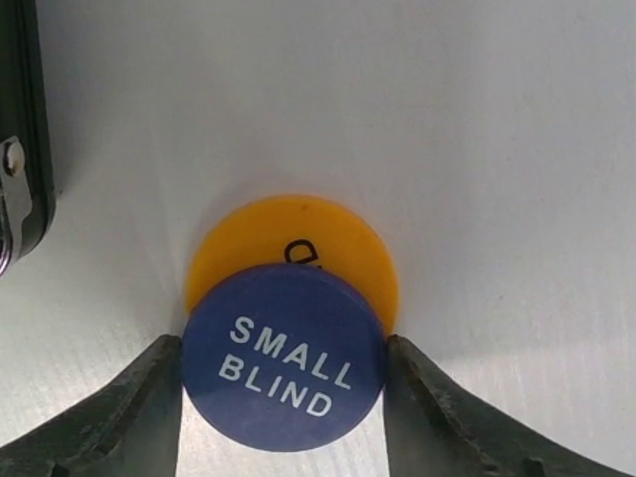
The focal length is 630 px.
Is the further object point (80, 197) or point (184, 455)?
point (184, 455)

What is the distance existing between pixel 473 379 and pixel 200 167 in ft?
0.269

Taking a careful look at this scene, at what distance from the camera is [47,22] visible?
126 millimetres

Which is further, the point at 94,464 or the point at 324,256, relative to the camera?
the point at 324,256

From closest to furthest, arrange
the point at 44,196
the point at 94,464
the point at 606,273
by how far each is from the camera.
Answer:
the point at 94,464 < the point at 44,196 < the point at 606,273

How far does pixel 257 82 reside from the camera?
0.429 ft

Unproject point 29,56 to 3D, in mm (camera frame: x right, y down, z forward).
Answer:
(-52, -33, 114)

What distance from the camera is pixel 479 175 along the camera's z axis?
13.8cm

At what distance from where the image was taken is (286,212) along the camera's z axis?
13.6 centimetres

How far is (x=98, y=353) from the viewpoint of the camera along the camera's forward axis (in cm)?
14.8

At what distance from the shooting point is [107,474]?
0.075 m

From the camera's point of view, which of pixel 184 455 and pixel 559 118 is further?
pixel 184 455

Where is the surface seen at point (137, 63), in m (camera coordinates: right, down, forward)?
(-0.037, -0.036, 0.129)

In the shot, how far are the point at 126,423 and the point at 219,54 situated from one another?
7.6 cm

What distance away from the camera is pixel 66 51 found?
128mm

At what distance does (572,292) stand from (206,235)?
0.085 meters

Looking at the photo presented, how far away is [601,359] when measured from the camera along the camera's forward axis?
0.152 meters

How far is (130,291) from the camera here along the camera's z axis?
0.143 m

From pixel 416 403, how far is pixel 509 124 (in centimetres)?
6.4

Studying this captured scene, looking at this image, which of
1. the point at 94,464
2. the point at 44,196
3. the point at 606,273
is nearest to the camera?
the point at 94,464

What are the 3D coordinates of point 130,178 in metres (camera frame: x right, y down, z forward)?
(-0.041, -0.013, 0.136)

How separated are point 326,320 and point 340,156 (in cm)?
3.5

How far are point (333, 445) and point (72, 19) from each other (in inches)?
4.50
